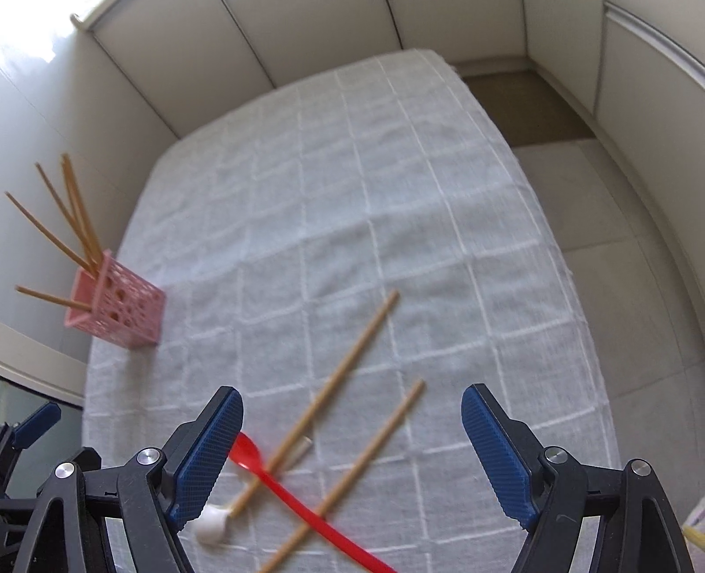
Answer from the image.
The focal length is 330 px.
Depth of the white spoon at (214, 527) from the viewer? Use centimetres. 22.6 centimetres.
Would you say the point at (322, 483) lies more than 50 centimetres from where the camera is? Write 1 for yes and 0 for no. 0
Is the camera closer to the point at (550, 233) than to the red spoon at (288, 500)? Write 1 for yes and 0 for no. 0
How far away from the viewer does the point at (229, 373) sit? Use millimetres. It's about 285 millimetres away.
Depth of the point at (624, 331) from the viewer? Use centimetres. Estimated at 45.0 centimetres.
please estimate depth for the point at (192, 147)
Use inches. Somewhere near 20.4 inches.
